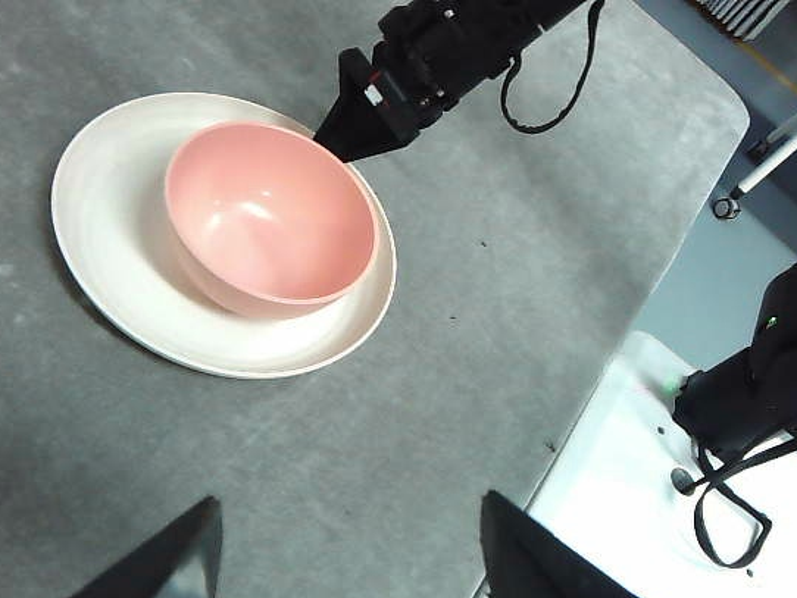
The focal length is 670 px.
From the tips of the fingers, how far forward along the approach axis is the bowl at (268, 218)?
32.0 cm
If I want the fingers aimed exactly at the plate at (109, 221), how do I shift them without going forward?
left by 13.8 cm, up by 0.9 cm
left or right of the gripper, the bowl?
left
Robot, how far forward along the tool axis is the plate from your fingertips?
27.4 cm
